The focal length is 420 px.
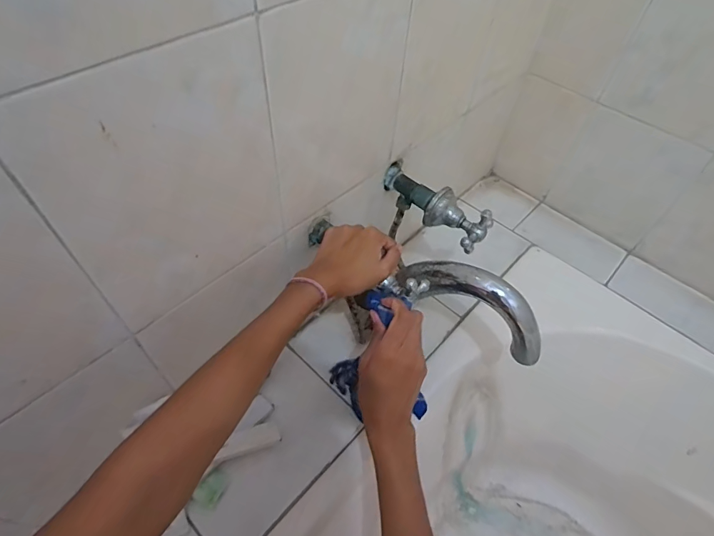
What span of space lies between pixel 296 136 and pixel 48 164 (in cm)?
22.7

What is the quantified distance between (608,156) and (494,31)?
347 mm

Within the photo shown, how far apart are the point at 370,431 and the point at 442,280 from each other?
0.23 m

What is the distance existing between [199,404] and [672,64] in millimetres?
815

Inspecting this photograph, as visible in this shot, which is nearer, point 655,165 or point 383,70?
point 383,70

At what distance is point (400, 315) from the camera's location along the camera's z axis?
0.46m

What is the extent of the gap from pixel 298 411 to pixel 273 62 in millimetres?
454

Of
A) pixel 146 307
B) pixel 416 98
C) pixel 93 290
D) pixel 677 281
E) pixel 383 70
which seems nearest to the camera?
pixel 93 290

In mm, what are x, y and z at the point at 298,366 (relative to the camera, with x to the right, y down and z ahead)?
(-89, 151, 643)

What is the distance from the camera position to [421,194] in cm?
61.1

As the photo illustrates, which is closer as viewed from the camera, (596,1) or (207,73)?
(207,73)

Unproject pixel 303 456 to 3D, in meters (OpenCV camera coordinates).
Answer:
(-0.073, 0.258, 0.575)

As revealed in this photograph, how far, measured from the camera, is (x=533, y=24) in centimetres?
68.7

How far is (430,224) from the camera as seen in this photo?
609mm

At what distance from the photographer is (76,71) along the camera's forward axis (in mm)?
256

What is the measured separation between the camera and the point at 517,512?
901mm

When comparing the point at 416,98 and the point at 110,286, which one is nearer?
the point at 110,286

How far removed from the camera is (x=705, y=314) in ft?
2.56

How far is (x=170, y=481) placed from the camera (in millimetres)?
301

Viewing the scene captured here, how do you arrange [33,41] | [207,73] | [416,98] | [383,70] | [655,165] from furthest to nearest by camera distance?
[655,165]
[416,98]
[383,70]
[207,73]
[33,41]

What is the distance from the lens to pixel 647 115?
0.71 meters

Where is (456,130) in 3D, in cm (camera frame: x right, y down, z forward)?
(17.1, -23.6, 71.9)

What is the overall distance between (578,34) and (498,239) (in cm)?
37.7
